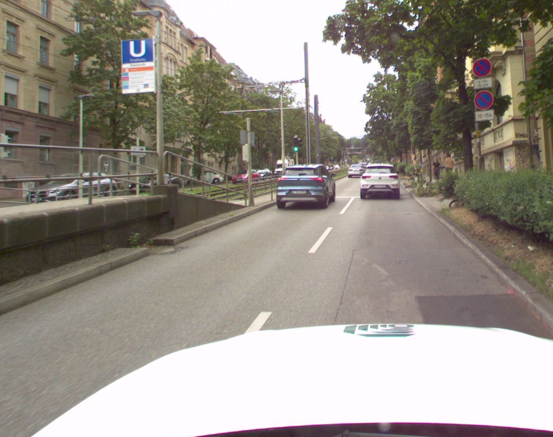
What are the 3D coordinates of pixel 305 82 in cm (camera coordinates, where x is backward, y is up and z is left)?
(-3143, 997, -228)

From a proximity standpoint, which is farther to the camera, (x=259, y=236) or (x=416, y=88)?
(x=416, y=88)

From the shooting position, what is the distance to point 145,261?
7.82 meters

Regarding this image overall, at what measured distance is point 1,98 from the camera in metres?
30.4

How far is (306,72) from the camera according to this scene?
103 feet

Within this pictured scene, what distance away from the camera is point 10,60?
3096 centimetres

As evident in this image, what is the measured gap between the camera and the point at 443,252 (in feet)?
22.9

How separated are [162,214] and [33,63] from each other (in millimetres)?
28828

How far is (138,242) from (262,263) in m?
2.92

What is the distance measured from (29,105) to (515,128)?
31.0 meters

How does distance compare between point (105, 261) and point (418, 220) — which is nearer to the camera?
point (105, 261)

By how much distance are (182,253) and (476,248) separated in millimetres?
5077

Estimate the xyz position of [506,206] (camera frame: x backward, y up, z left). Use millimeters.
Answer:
(-5361, 118, -3124)

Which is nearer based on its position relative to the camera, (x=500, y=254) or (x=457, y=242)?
(x=500, y=254)

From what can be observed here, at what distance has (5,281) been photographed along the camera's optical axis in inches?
238

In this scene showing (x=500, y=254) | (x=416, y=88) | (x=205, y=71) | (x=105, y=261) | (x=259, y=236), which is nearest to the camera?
(x=500, y=254)

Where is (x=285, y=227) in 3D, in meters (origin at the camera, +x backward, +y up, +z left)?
(-10.80, -0.21, -0.33)

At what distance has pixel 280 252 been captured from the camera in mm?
7866

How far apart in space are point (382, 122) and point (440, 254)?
37237mm

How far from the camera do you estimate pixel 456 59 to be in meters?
10.2

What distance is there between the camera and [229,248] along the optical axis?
8.28 metres

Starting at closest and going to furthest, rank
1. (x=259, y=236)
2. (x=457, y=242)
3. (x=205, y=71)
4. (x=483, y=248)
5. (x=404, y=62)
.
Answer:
(x=483, y=248)
(x=457, y=242)
(x=259, y=236)
(x=404, y=62)
(x=205, y=71)

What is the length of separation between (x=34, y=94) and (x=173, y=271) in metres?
31.1
